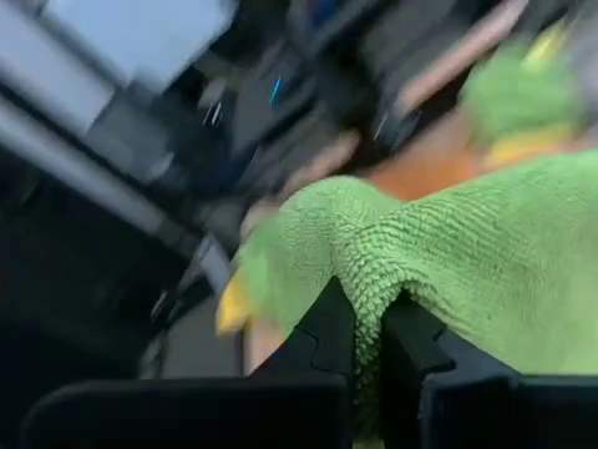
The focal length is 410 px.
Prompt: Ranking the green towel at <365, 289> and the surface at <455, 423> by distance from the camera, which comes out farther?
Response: The more distant is the green towel at <365, 289>.

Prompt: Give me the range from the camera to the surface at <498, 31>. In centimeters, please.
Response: 73.5 centimeters.

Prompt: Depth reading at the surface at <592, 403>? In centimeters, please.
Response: Estimated at 3.3 centimeters.

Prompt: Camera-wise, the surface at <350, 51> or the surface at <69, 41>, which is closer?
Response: The closer one is the surface at <350, 51>.

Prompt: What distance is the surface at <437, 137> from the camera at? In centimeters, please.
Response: Roughly 68.7 centimeters.

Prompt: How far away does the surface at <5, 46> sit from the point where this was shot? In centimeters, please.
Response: The camera is 302.1 centimeters from the surface at <5, 46>.

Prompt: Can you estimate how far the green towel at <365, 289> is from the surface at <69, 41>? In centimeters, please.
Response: About 384.8 centimeters apart.

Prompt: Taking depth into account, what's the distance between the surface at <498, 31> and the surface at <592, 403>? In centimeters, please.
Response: Estimated: 87.2 centimeters.

